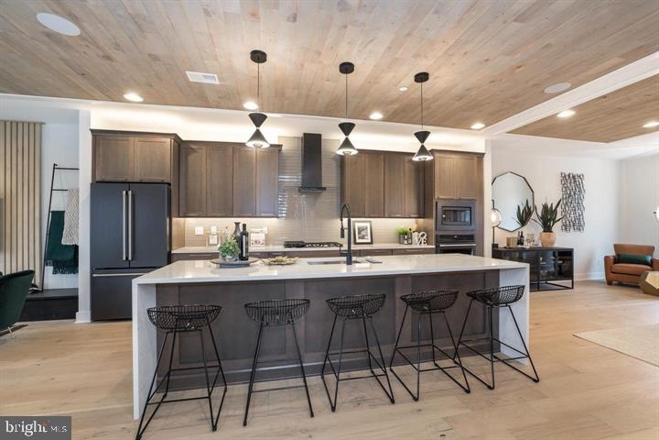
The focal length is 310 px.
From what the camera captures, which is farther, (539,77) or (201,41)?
(539,77)

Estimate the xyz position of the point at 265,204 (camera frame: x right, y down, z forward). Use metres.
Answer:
(-1.01, -0.24, 4.83)

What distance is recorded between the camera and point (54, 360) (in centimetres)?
299

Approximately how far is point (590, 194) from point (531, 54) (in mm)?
6088

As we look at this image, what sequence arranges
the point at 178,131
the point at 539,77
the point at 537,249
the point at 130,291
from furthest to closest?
1. the point at 537,249
2. the point at 178,131
3. the point at 130,291
4. the point at 539,77

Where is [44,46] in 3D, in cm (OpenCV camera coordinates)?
(-254, -155, 273)

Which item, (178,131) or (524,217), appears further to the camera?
(524,217)

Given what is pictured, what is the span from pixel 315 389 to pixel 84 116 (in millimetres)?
4527

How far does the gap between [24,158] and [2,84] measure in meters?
1.41

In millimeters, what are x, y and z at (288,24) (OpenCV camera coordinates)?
(-321, -1541, 2410)

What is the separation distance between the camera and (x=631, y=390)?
8.14 ft

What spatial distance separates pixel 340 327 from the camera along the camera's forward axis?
8.89 ft

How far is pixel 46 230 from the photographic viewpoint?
4562 mm

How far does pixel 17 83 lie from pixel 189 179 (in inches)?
79.9

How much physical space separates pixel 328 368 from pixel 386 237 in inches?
127

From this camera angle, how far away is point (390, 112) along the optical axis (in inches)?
172

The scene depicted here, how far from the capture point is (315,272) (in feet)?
7.90

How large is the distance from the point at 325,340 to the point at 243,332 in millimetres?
701

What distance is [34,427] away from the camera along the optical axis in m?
2.07

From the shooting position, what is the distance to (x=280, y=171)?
5113 mm

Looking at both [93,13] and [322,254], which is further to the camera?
[322,254]

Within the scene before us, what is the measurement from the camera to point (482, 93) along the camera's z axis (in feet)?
12.2

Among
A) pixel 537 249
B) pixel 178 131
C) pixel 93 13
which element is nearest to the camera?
pixel 93 13
